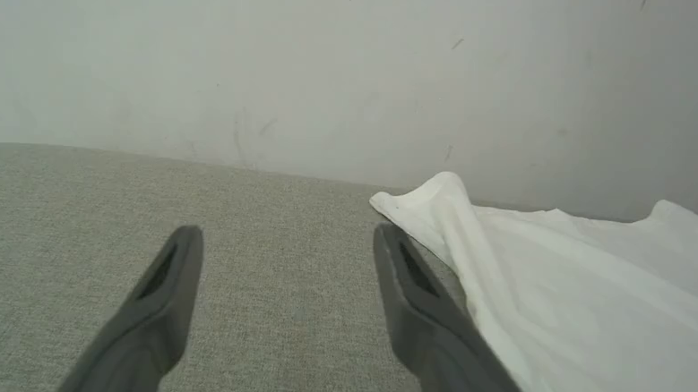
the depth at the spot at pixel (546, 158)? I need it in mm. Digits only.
570
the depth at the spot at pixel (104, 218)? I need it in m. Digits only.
0.293
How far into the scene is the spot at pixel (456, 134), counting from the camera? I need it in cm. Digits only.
54.7
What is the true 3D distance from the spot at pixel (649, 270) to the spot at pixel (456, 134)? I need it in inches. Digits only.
10.0
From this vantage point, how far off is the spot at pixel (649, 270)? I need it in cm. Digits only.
34.9
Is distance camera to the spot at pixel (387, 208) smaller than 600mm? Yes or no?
yes
